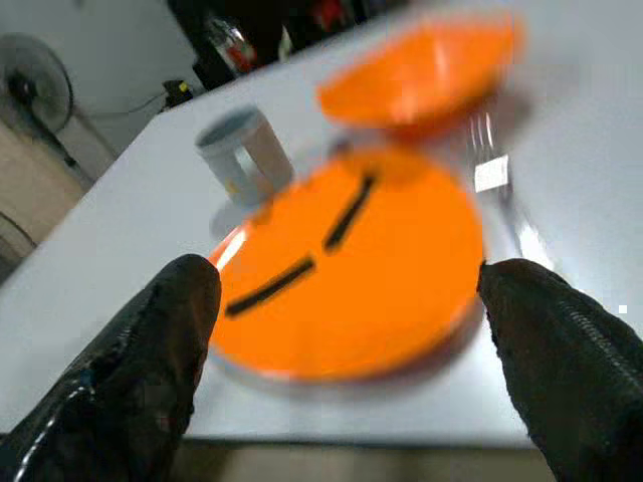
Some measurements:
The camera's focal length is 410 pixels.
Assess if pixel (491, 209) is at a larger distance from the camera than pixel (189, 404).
Yes.

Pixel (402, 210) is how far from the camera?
Around 32.0 cm.

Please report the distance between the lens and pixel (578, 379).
It's 6.4 cm away.

